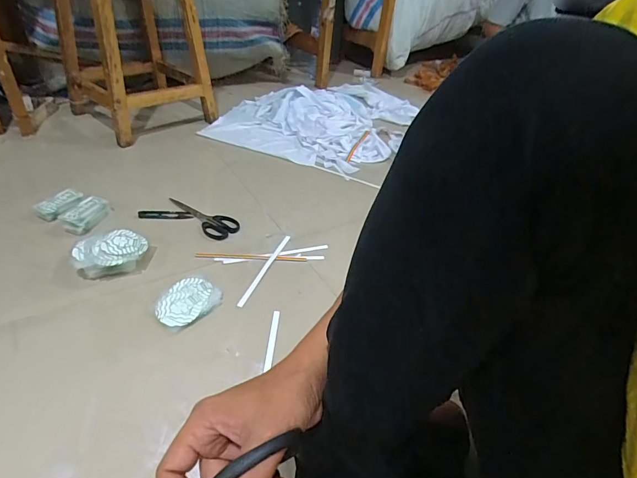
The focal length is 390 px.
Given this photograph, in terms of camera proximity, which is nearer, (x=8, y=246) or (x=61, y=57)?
(x=8, y=246)

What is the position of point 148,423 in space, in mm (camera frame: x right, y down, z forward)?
(-224, 244, 511)

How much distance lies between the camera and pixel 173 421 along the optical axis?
517 millimetres

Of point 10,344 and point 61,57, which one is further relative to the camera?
point 61,57

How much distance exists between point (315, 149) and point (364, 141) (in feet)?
0.578

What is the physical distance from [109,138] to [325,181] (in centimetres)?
58.1

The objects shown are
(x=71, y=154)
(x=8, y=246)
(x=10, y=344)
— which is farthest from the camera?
(x=71, y=154)

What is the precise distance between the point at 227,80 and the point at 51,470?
1.229 m

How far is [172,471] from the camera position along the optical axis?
0.925ft

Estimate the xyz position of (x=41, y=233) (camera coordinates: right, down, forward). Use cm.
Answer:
(-53.2, -1.1, 73.8)

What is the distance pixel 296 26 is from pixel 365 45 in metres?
0.557

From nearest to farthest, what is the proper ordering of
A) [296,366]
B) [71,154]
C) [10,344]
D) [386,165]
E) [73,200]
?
[296,366]
[10,344]
[73,200]
[71,154]
[386,165]

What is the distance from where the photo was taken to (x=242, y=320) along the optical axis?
0.664 meters

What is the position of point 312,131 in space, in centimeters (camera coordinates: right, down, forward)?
(-1.8, -33.8, 121.6)

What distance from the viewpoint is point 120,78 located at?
0.923m

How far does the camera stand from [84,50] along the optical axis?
38.95 inches

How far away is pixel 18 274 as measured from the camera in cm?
66.4

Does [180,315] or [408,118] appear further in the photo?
[408,118]

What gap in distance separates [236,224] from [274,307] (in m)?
0.231

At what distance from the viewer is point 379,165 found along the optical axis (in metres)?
1.157

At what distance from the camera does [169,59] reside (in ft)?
3.658

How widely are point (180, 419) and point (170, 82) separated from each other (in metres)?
1.006

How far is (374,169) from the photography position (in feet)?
3.737
